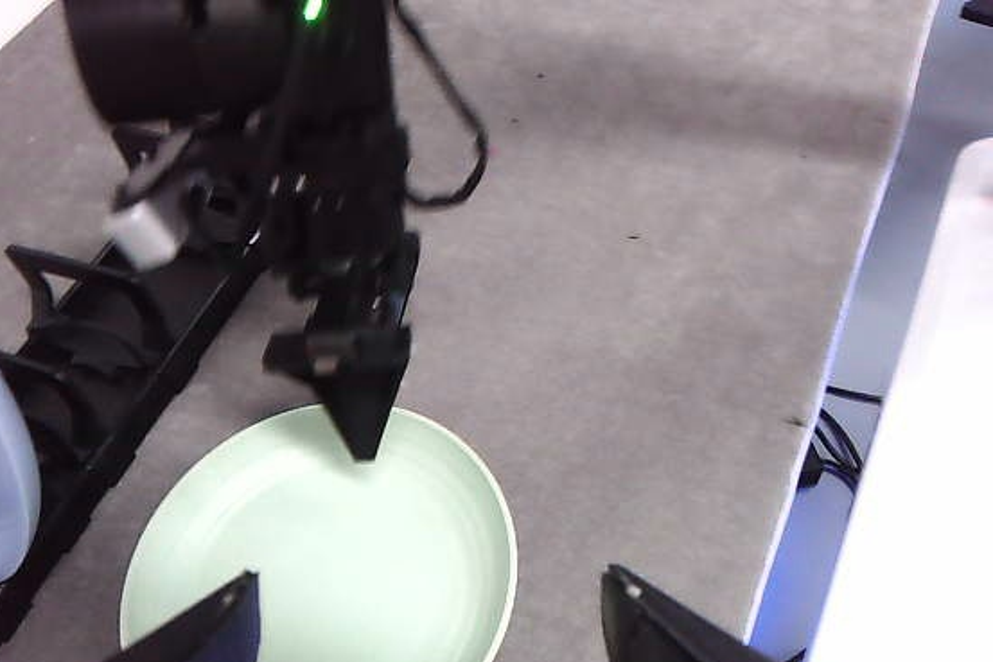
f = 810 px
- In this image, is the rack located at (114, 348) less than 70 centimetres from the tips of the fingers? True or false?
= True
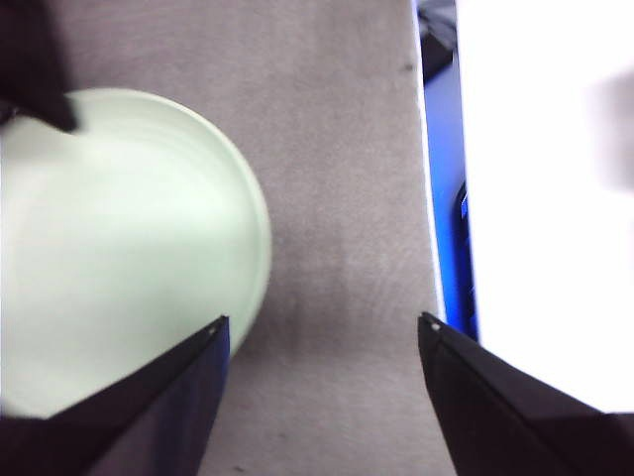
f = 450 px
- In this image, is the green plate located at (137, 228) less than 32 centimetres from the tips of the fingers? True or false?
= True
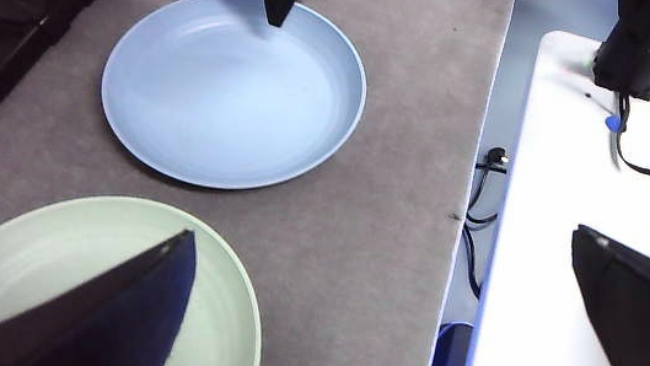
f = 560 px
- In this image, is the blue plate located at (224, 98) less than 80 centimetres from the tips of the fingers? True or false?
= True
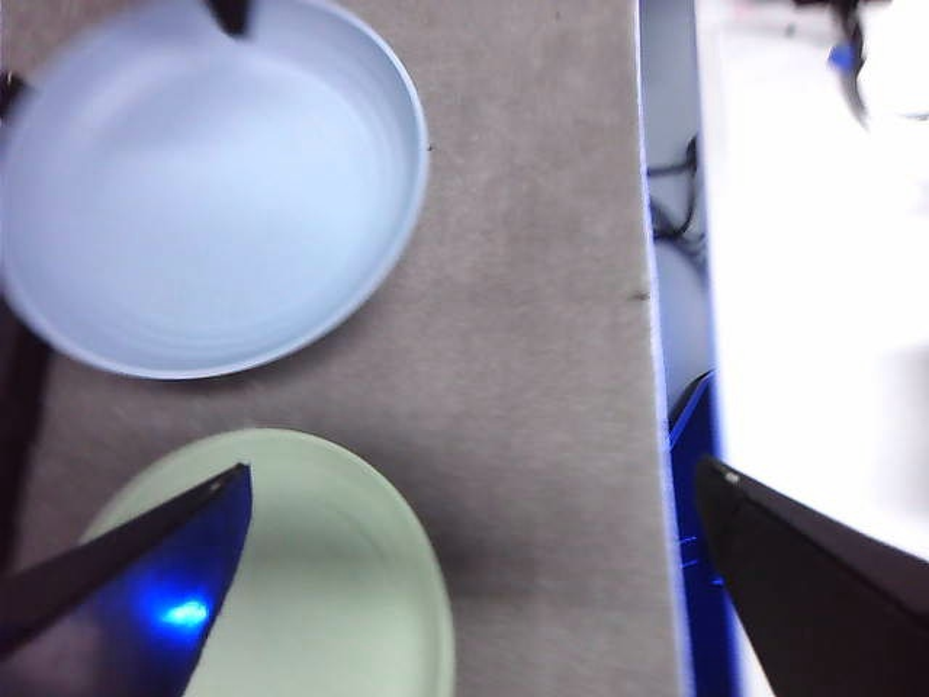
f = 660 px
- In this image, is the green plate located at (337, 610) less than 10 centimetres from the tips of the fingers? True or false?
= False
